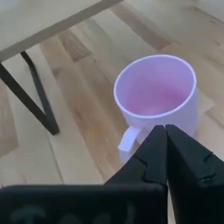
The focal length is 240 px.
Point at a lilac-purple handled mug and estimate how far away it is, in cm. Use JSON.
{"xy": [155, 99], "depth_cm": 31.0}
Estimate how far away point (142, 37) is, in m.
0.454
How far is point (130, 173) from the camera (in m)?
0.063
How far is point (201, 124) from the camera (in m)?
0.307
